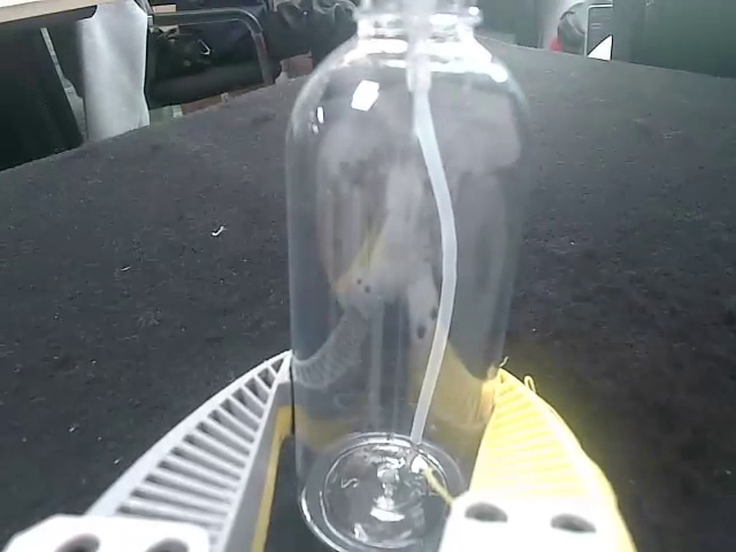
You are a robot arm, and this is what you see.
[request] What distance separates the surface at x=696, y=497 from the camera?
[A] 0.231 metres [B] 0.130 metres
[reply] [B] 0.130 metres
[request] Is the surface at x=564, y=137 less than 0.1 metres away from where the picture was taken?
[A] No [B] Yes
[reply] [A] No
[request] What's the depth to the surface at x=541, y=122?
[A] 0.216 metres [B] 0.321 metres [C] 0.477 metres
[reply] [B] 0.321 metres
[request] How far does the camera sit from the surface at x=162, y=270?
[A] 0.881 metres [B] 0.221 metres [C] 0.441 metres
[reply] [B] 0.221 metres
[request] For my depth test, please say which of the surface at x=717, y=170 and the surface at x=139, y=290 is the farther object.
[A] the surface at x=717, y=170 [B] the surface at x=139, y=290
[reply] [A] the surface at x=717, y=170
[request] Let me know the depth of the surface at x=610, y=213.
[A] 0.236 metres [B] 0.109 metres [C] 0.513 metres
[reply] [A] 0.236 metres
